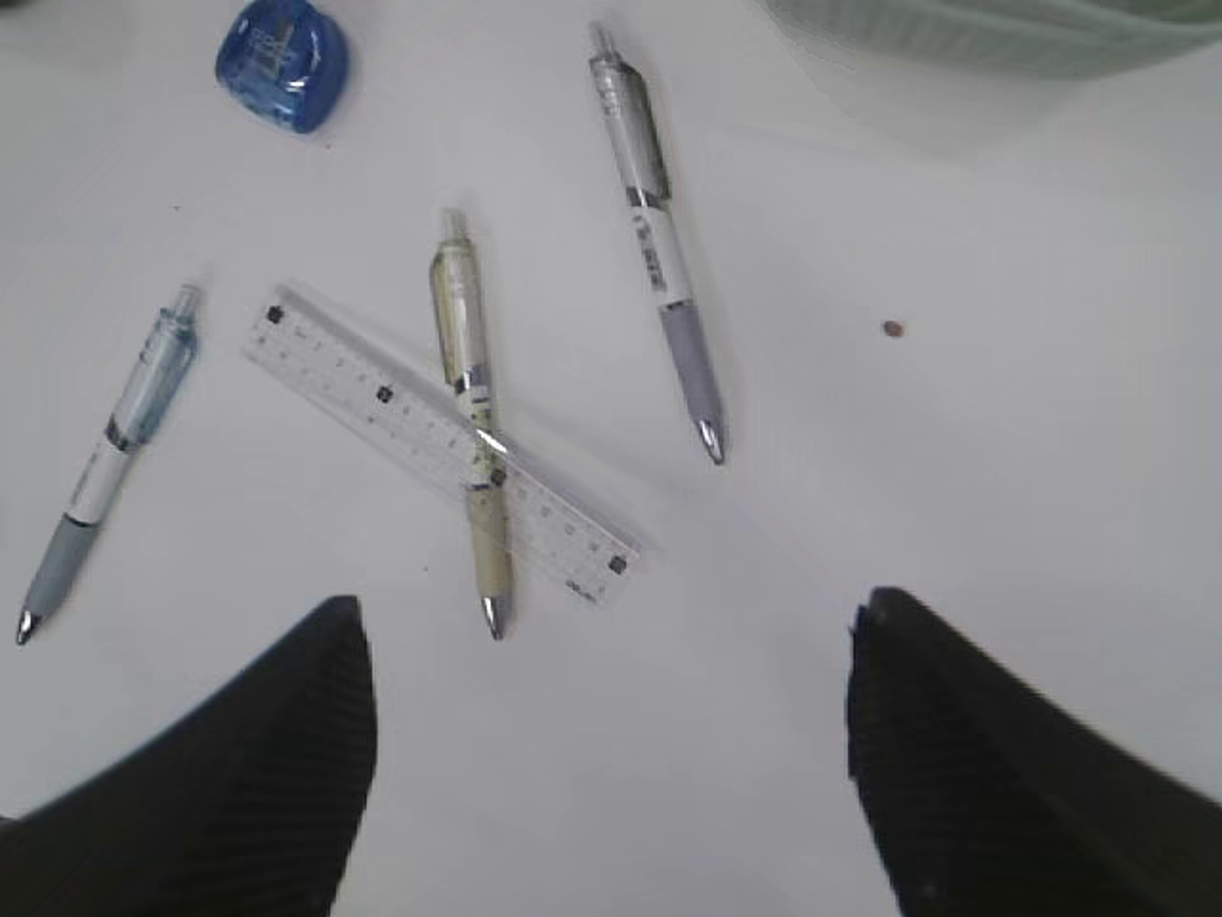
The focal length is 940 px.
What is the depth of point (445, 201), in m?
0.33
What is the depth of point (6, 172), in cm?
34.8
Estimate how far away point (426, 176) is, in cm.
32.6
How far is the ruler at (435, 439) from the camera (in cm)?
33.5
